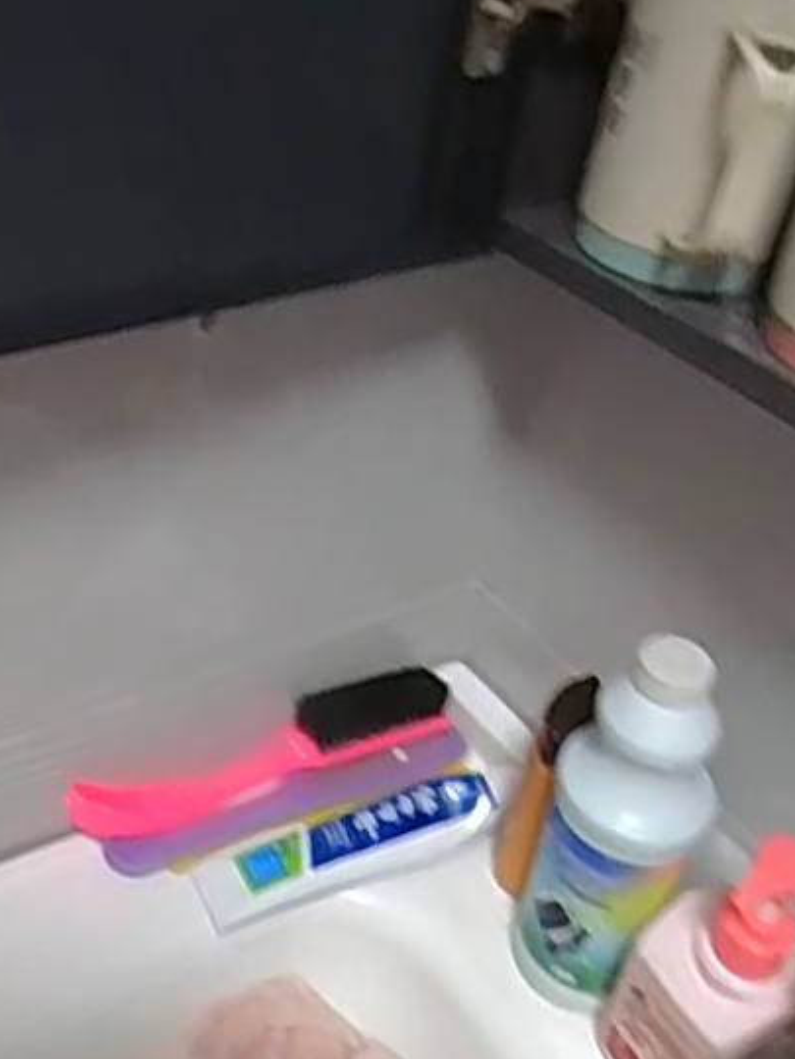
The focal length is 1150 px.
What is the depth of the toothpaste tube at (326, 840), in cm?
59.3
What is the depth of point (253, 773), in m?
0.618
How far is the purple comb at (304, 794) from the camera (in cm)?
62.2
